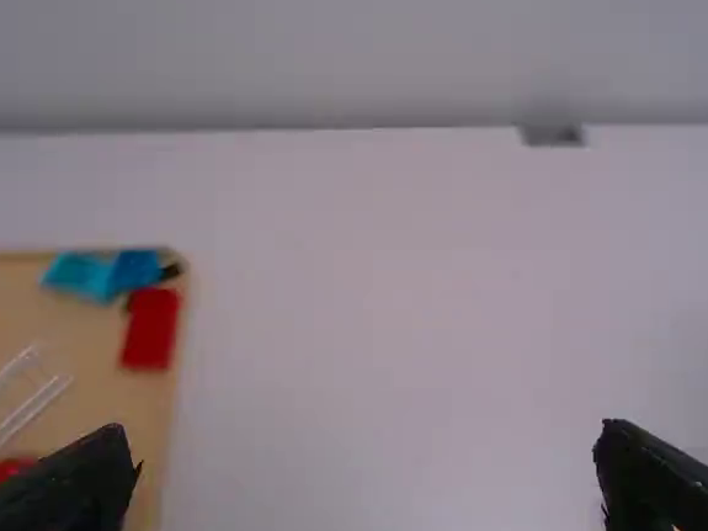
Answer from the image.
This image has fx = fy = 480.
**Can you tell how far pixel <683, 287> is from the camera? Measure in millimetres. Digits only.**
411

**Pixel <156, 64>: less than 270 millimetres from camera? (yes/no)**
no

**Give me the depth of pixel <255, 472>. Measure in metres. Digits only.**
0.337

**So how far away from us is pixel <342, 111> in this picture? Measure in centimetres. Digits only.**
52.5

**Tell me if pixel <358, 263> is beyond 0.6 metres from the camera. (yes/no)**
no

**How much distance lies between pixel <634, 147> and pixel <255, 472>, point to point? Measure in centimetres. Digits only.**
48.4

